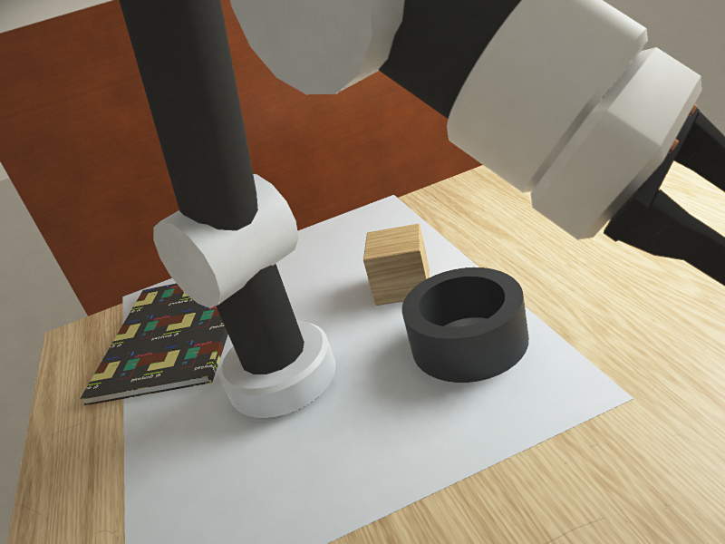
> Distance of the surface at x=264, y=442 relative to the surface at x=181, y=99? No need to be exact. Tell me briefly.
Approximately 11 in.
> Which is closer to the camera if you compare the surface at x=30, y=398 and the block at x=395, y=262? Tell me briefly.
The block at x=395, y=262 is closer.
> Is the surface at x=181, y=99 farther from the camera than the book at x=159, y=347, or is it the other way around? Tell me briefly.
The book at x=159, y=347 sits farther back.
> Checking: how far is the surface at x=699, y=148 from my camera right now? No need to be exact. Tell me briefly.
Close to 10 in.
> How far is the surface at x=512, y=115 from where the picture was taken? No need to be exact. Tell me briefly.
It's roughly 9 in from the lens.
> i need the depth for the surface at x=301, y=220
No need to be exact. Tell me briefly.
Approximately 45 in.
